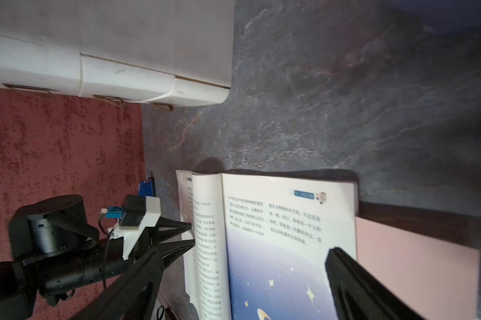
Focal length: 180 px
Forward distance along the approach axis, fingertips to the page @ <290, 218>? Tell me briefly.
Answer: Roughly 7.9 centimetres.
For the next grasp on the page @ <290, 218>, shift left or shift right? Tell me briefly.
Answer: Confirmed: right.
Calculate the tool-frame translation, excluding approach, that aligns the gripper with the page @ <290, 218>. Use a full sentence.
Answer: The gripper should go 4.9 centimetres to the right and 4.8 centimetres down.
